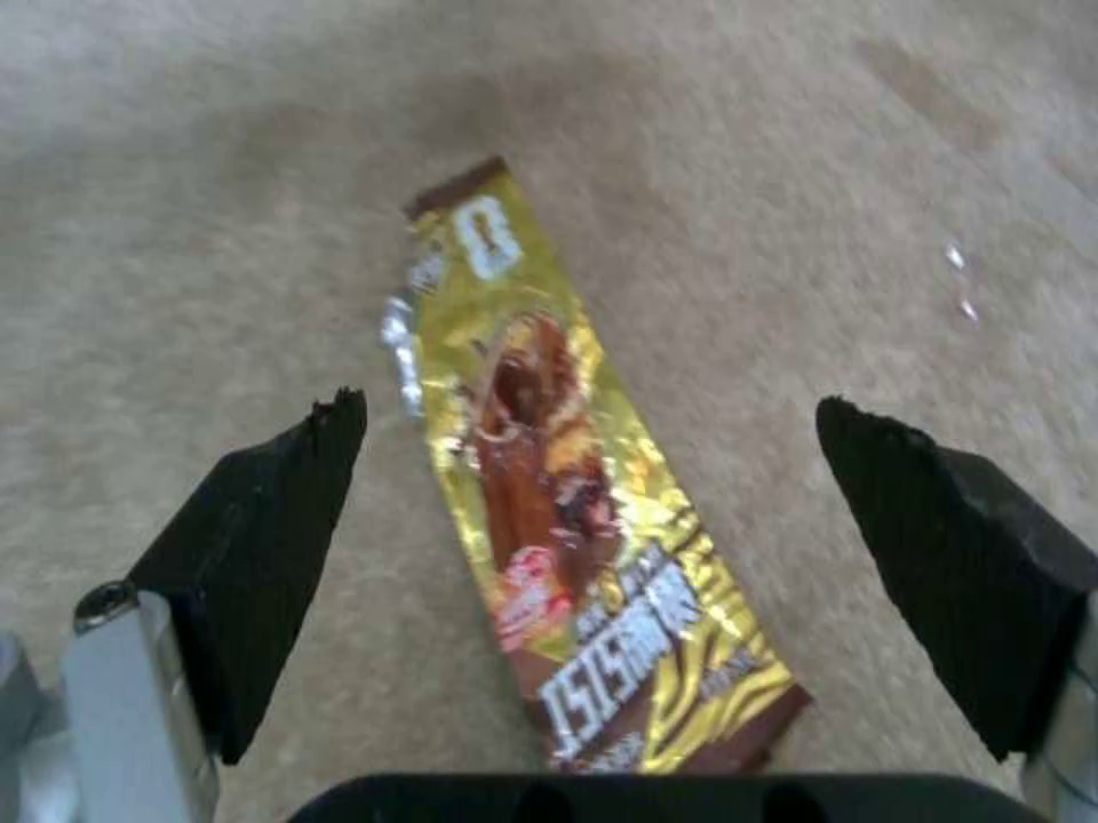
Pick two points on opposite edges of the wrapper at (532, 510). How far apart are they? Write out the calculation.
Actual size ≈ 7.5 cm
Edges: (464, 549), (653, 442)
Size in pixels = √((653 − 464)² + (549 − 442)²) = 217 px
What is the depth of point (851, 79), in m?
0.385
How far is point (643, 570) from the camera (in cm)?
18.4
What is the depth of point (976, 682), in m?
0.083
